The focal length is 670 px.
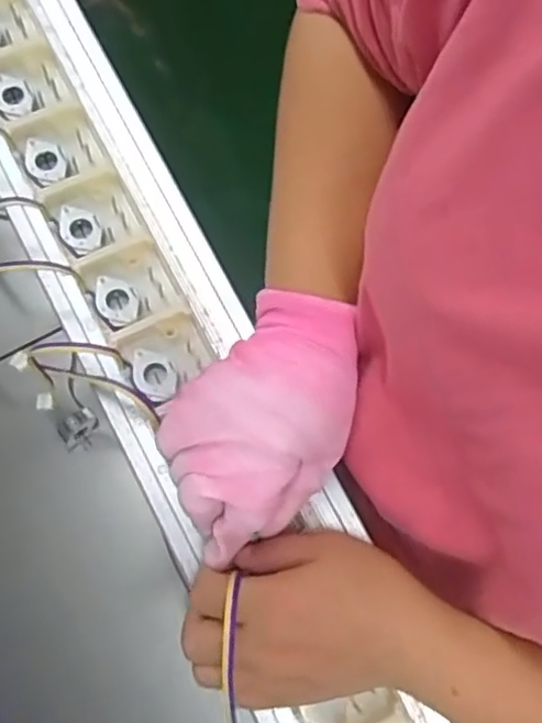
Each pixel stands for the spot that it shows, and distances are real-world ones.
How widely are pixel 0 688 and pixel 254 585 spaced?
38.0cm

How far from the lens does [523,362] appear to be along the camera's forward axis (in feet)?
0.757

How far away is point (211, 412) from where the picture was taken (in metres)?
0.313

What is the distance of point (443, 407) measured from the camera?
0.277 m

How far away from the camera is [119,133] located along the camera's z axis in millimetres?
436

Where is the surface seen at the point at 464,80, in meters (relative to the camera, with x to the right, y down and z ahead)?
(0.065, -0.094, 0.226)

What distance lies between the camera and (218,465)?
0.998 feet

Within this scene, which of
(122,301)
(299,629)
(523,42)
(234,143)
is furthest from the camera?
(234,143)

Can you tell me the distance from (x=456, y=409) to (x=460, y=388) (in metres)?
0.011

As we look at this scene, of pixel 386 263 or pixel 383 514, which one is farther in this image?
pixel 383 514

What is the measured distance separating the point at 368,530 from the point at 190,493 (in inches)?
4.62

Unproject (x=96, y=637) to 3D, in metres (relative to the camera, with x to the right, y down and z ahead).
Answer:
(-0.170, 0.269, 0.641)

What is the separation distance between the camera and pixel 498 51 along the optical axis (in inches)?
8.42

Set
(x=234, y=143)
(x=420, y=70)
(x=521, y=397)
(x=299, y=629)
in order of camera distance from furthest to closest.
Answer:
(x=234, y=143), (x=299, y=629), (x=420, y=70), (x=521, y=397)

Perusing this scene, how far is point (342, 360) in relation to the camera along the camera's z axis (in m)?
0.333

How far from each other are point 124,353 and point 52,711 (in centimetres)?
37.9

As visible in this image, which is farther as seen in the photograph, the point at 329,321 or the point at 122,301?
the point at 122,301

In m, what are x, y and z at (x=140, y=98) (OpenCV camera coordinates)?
(-0.288, -0.580, 1.492)

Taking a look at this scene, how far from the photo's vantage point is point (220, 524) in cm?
32.5

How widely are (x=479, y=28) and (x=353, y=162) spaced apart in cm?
12.4

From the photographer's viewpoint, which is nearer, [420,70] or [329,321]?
[420,70]

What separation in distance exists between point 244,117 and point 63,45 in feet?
3.788

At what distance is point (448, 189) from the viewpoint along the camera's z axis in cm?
23.3
